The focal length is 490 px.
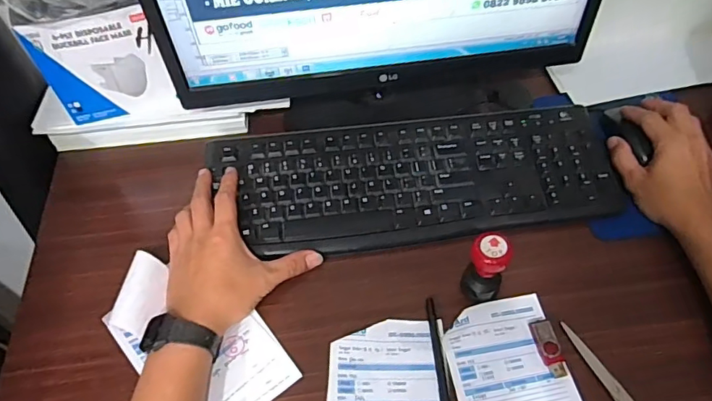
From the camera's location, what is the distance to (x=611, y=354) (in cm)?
42.9

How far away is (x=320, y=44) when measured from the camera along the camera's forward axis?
0.506 metres

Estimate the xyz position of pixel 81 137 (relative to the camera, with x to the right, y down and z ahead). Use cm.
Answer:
(-32.5, -7.3, 60.7)

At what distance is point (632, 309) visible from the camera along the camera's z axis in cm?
45.8

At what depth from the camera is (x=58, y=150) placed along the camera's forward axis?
610mm

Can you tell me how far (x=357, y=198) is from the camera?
0.524m

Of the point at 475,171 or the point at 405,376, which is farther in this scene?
the point at 475,171

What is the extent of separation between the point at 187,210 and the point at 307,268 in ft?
0.437

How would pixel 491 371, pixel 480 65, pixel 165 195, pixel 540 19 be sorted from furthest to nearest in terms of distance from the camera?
pixel 480 65, pixel 165 195, pixel 540 19, pixel 491 371

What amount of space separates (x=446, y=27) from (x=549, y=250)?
0.818ft

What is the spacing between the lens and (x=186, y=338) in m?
0.402

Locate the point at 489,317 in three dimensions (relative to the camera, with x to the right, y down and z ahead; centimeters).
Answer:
(12.6, 11.1, 45.3)

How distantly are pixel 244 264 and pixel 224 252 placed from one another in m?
0.022

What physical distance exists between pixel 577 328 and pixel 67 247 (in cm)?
51.8

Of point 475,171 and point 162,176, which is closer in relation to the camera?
point 475,171

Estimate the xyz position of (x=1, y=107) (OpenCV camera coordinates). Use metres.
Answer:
(-0.386, -0.099, 0.565)

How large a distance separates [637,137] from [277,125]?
41.8 cm

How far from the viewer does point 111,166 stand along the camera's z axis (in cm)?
60.7

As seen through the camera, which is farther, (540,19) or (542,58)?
(542,58)

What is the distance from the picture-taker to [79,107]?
1.817ft

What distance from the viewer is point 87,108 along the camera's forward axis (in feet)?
1.831

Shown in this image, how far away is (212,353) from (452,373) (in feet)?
0.689

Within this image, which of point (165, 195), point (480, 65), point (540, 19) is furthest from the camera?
point (480, 65)
